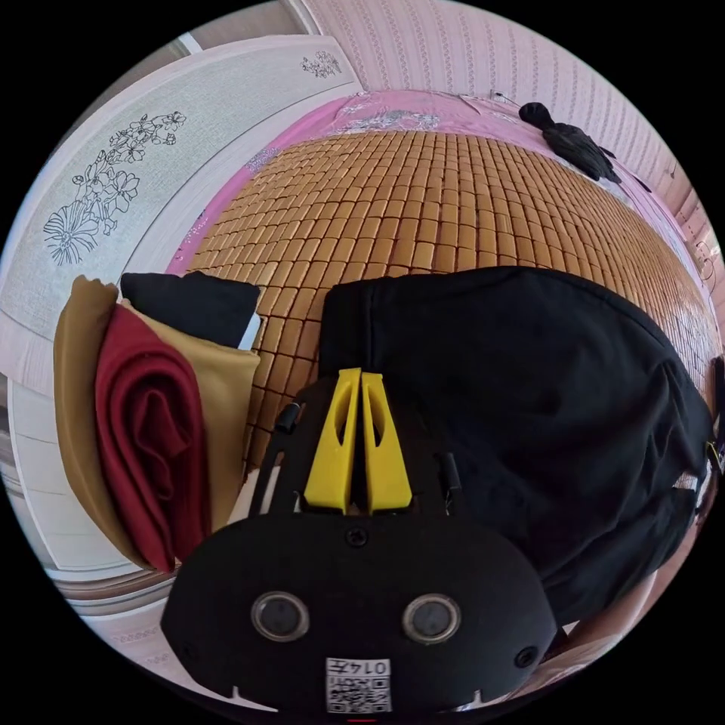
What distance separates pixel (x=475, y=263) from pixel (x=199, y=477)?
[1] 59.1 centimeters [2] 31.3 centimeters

[2] 31.3 centimeters

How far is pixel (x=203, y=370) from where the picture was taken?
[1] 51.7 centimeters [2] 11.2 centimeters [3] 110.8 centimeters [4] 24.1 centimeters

[2] 11.2 centimeters

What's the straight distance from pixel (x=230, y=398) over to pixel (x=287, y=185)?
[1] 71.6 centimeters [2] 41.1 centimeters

[2] 41.1 centimeters

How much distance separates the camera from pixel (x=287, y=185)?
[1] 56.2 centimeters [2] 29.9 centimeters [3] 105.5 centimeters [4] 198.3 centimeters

[2] 29.9 centimeters

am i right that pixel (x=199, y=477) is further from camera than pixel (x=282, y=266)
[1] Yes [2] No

[2] No

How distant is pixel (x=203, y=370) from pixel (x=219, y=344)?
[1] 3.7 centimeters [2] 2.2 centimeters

[2] 2.2 centimeters

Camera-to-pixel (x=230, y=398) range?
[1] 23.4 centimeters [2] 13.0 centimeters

[2] 13.0 centimeters

